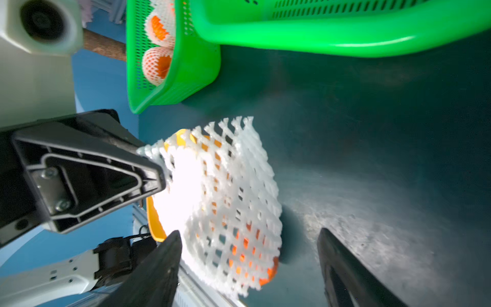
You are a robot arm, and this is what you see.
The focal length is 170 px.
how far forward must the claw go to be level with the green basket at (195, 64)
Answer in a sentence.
Along the tool axis, the green basket at (195, 64) sits beyond the tool tip by 8.8 inches.

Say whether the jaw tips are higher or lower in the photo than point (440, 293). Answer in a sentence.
The jaw tips are higher in the photo.

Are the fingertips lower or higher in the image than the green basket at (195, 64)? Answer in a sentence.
In the image, the fingertips appear lower than the green basket at (195, 64).

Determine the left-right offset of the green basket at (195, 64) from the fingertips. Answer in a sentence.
The side offset from the fingertips to the green basket at (195, 64) works out to 3.1 inches to the left.

